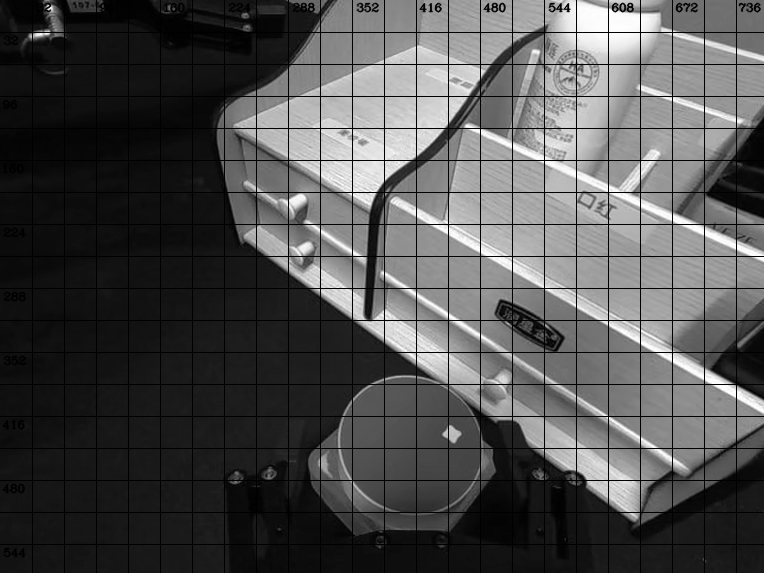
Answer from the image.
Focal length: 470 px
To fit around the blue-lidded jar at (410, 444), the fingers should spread 55 mm.
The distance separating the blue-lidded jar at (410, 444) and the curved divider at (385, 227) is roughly 99 mm.
